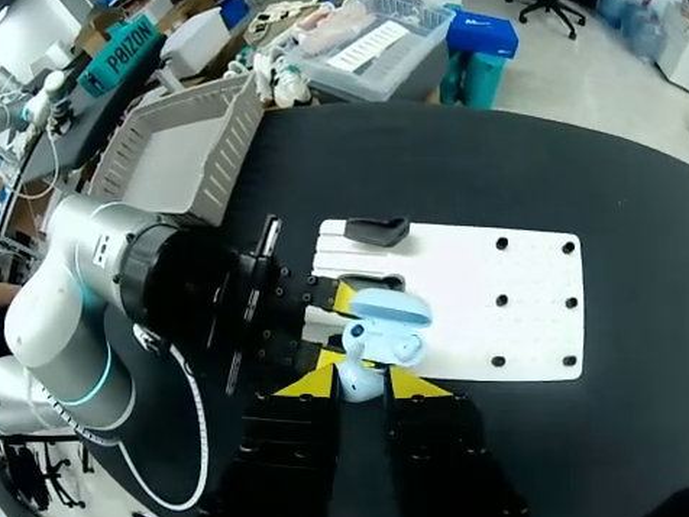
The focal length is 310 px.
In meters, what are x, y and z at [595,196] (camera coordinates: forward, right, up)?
(0.280, 0.312, 0.077)

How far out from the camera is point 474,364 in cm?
26.3

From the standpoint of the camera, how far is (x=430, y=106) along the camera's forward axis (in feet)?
1.242

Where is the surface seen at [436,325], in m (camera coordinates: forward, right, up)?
(0.284, 0.089, -0.066)

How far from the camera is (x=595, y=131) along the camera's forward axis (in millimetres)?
304

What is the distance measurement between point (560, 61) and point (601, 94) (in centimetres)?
33.4

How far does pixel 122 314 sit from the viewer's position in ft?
1.327

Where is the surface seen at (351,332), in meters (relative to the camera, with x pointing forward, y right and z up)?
(0.179, 0.004, -0.044)

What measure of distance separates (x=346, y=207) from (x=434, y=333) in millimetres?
176

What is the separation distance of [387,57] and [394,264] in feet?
1.782

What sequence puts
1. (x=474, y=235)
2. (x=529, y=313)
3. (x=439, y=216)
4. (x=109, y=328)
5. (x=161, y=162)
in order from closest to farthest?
(x=529, y=313) < (x=474, y=235) < (x=439, y=216) < (x=109, y=328) < (x=161, y=162)

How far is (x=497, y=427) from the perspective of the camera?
24.2 cm

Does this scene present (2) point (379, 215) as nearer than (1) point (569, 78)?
Yes

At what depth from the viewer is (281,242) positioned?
365 millimetres

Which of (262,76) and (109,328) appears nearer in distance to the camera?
(109,328)

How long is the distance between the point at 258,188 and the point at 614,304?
1.556 feet

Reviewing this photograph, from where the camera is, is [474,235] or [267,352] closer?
[267,352]

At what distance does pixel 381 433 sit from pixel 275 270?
0.651 ft

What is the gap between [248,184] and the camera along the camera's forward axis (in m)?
0.411

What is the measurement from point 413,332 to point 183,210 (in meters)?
0.295

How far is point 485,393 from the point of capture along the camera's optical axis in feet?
0.840

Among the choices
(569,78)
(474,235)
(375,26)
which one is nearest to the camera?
(474,235)

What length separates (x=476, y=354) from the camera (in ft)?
0.870
